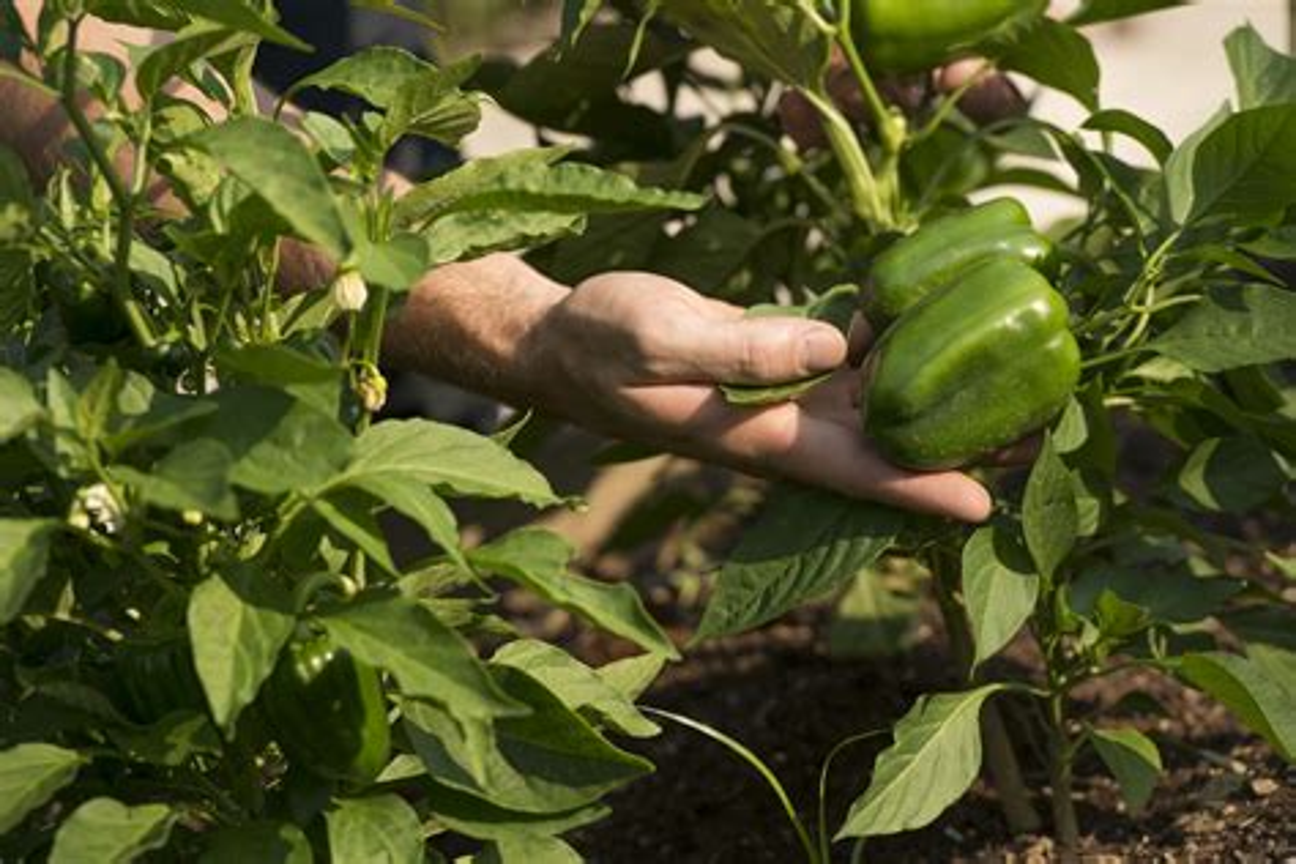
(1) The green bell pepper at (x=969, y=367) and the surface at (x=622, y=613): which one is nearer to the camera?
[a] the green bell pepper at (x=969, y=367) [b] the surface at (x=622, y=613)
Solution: b
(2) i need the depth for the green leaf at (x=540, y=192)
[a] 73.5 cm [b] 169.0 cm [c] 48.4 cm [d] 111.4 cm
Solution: d
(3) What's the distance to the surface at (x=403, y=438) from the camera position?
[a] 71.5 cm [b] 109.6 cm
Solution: b
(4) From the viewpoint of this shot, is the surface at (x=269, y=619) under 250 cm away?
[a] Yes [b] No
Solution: a
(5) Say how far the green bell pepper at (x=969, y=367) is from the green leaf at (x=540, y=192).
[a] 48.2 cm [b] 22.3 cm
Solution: b
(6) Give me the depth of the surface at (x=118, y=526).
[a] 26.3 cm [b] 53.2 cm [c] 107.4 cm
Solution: c
